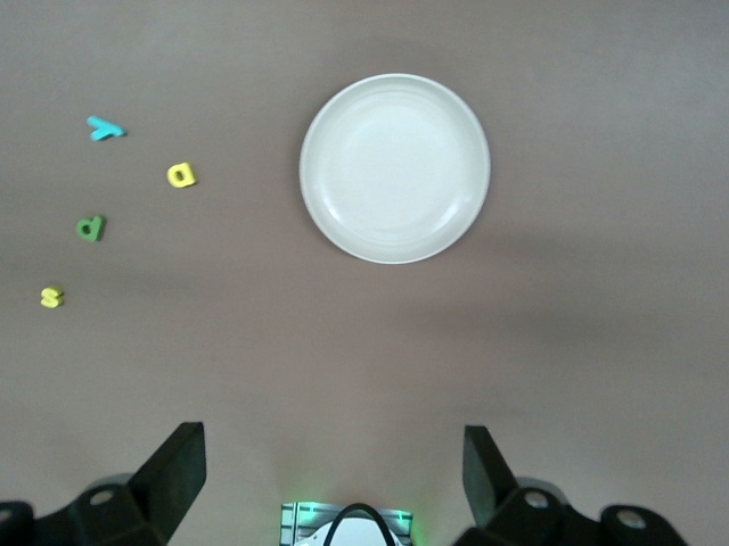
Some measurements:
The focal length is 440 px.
- With the camera held level facing south, which way from centre lies the green stemmed letter, east or west?
= east
- Which way should the camera pan to push the green stemmed letter further from the centre of the view, left or right?
= right
